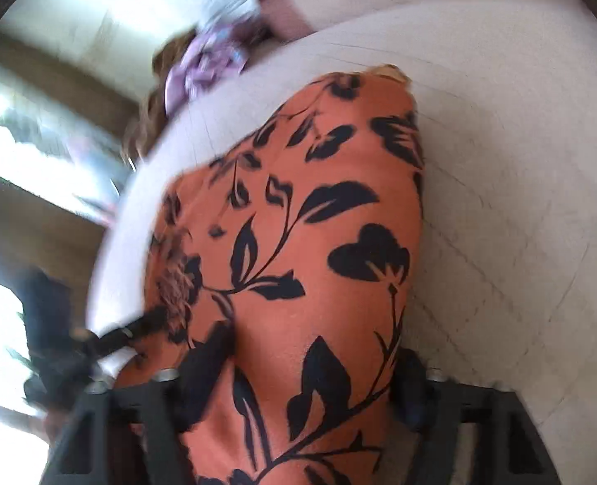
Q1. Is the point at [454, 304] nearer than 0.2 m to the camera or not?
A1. Yep

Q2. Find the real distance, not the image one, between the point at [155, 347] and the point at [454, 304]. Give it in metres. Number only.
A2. 0.219

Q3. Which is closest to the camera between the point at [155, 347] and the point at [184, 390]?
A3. point at [184, 390]

